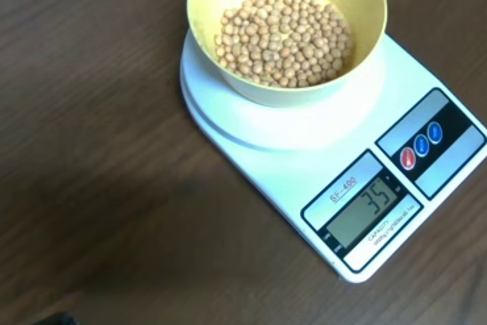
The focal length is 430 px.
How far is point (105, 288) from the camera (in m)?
0.278
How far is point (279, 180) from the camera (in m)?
0.282
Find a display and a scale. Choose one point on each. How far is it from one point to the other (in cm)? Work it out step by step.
Display: pixel (377, 198), depth ≈ 28.7 cm
Scale: pixel (357, 159), depth ≈ 29.1 cm
Gap in the image plane ≈ 2.9 cm
Depth gap = 29.1 - 28.7 = 0.4 cm
Straight-line distance = √(gap in the image plane² + depth gap²) = √(2.9² + 0.4²) = 2.9 cm
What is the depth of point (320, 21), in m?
0.293
